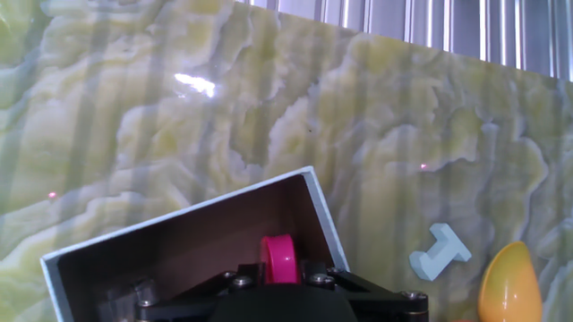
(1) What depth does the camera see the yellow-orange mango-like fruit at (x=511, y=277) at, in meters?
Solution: 0.308 meters
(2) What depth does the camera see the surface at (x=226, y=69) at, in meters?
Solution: 0.301 meters
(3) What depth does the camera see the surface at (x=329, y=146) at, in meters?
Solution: 0.314 meters
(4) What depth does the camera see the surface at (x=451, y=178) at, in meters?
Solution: 0.339 meters
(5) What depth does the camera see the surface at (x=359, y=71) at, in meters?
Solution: 0.331 meters
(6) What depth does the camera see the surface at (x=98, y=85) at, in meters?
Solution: 0.275 meters
